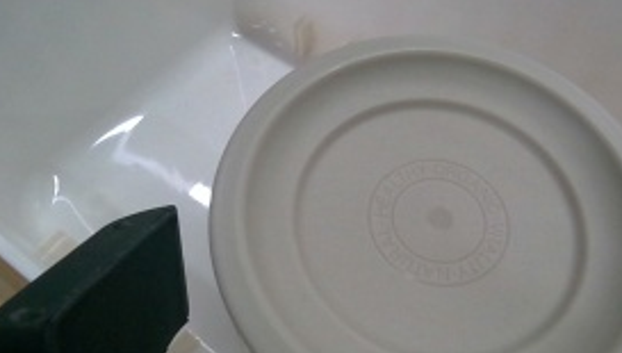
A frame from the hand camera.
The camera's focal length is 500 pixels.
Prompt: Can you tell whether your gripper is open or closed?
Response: No, not clearly

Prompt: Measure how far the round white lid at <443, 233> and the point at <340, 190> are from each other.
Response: Approximately 0.8 inches.

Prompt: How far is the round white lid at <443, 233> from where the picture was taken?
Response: Depth: 3.4 inches.

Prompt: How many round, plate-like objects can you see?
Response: One

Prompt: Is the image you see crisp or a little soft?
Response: A little soft

